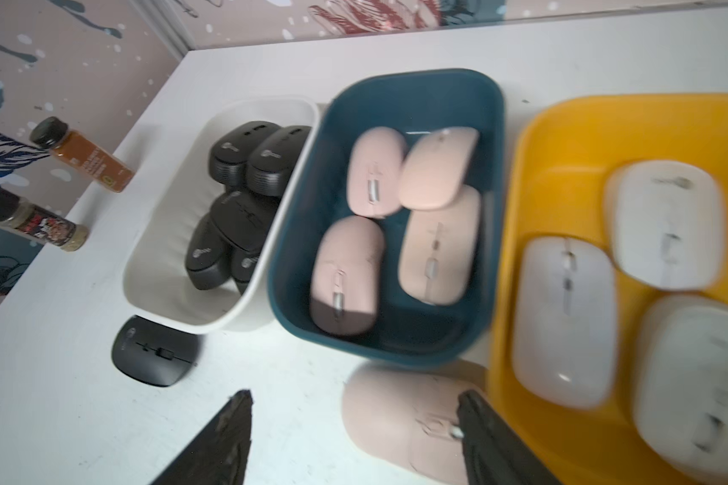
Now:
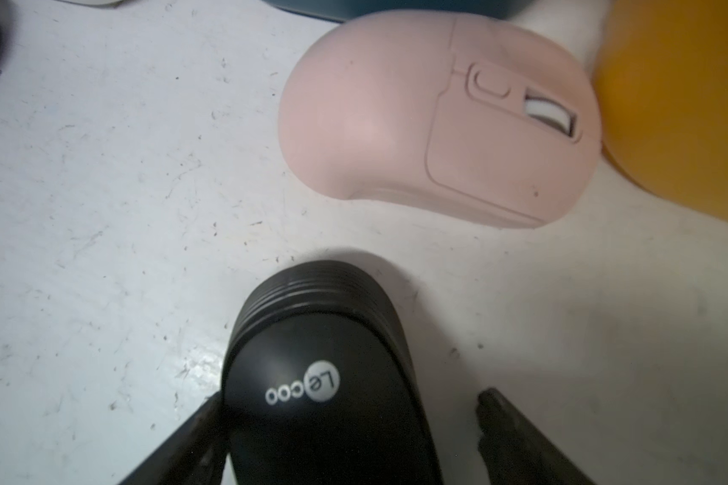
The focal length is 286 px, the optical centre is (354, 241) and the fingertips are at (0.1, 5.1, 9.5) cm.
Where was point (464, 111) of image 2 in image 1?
[424, 440]
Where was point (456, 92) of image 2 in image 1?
[419, 431]
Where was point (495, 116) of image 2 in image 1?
[437, 441]
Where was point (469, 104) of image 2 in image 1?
[426, 436]
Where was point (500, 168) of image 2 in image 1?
[442, 463]
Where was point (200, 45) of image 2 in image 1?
[297, 351]
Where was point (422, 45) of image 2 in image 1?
[403, 404]
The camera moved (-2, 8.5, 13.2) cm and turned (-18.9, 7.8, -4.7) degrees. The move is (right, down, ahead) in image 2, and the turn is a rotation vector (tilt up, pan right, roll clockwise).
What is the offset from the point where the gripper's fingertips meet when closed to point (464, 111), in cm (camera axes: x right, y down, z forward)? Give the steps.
Match in image 1: (424, 440)
Lens distortion: small, but non-square pixels can throw off triangulation
Depth by eye ~ 7.6 cm
Right of the camera ~ 2.9 cm
Down from the camera ~ -3.2 cm
Offset = (right, down, depth) - fingertips = (2.9, -3.2, 7.6) - (0.1, 5.1, 9.5) = (2.8, -8.3, -1.9) cm
Between the fingers? no
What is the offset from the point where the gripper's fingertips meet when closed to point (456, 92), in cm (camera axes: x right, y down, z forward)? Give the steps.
Match in image 1: (419, 431)
Lens distortion: small, but non-square pixels can throw off triangulation
Depth by eye ~ 7.6 cm
Right of the camera ~ 2.7 cm
Down from the camera ~ -3.7 cm
Offset = (right, down, depth) - fingertips = (2.7, -3.7, 7.6) - (0.1, 5.1, 9.5) = (2.6, -8.8, -1.9) cm
Between the fingers? no
